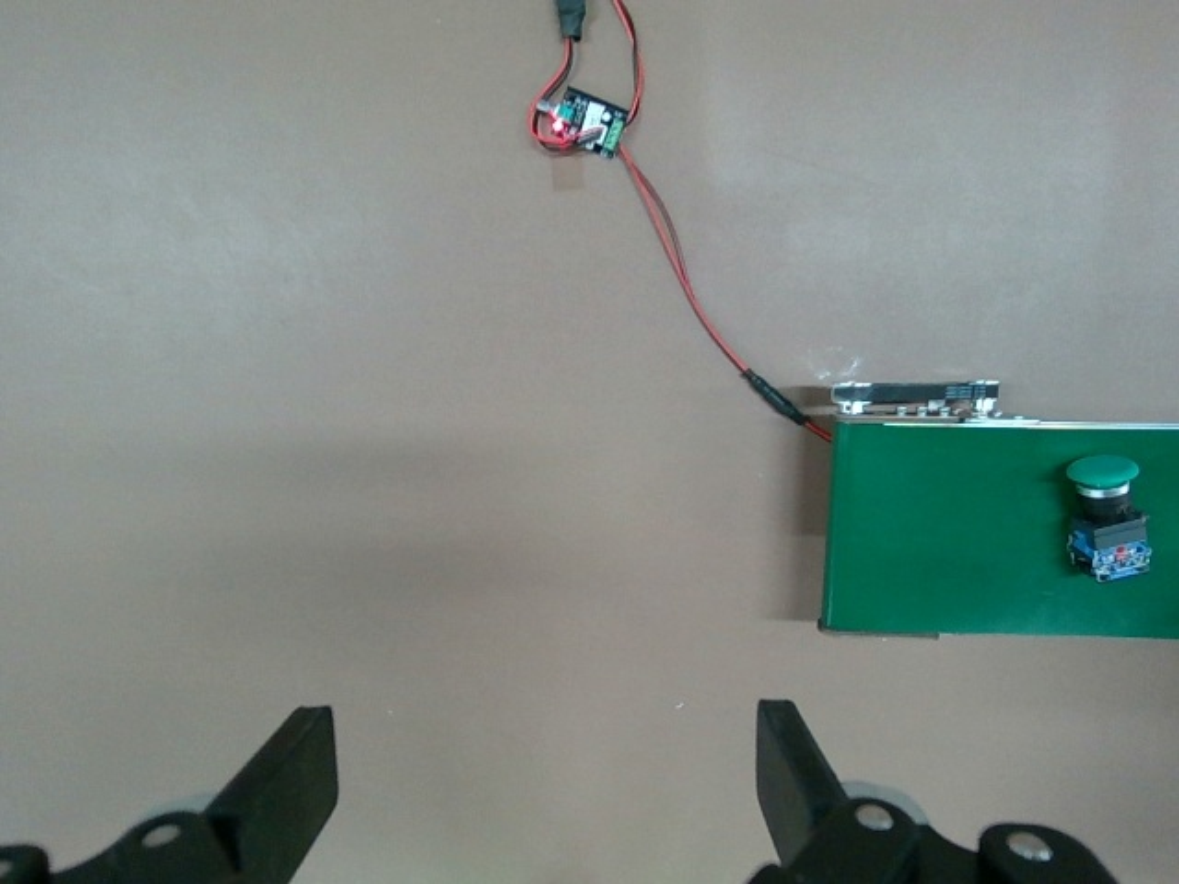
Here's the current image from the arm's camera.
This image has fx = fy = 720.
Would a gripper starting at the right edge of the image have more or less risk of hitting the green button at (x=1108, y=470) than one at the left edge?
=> more
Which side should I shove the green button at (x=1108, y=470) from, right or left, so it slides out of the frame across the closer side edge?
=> left
